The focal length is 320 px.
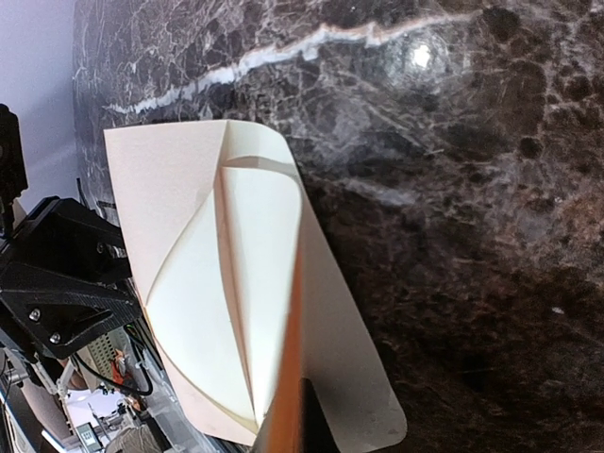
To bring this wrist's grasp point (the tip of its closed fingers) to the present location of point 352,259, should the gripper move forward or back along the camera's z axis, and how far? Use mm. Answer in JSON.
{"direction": "back", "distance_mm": 19}

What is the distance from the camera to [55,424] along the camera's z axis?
2617mm

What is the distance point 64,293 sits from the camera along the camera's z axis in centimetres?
13.1

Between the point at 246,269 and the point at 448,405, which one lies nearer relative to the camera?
the point at 448,405

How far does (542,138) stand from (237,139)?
0.080 m

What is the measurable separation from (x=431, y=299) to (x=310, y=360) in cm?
4.3

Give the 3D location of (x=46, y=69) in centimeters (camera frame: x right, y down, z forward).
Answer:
(-38.9, -24.9, 36.5)

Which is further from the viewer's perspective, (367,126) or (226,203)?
(226,203)

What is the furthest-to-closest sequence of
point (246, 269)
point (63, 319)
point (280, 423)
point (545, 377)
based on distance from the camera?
point (63, 319)
point (246, 269)
point (280, 423)
point (545, 377)

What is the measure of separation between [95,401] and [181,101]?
3927 millimetres

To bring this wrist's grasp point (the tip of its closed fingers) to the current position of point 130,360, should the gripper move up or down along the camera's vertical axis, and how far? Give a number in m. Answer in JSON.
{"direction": "down", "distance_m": 0.203}

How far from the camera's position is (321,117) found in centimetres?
7.0

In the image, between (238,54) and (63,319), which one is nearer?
(238,54)

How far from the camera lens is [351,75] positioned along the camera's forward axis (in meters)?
0.061

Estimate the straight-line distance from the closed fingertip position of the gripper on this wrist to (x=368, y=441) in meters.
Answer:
0.029

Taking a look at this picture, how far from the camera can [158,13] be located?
4.71 inches

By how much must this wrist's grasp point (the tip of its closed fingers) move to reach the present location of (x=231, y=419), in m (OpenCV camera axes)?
(-0.034, 0.054, 0.062)

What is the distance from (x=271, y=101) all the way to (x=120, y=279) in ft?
0.541

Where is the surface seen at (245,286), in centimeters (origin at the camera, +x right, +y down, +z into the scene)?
(-1.6, 2.0, 10.8)

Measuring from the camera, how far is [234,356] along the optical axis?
13.4 centimetres

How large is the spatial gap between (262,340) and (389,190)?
0.241ft

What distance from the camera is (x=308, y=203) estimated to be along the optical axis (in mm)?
80

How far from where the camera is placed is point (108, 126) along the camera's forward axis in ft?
0.745

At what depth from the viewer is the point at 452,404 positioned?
0.201 ft

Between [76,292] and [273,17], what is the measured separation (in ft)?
0.481

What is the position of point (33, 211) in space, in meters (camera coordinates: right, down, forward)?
(-0.171, -0.010, 0.166)

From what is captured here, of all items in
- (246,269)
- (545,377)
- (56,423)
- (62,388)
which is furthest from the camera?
(56,423)
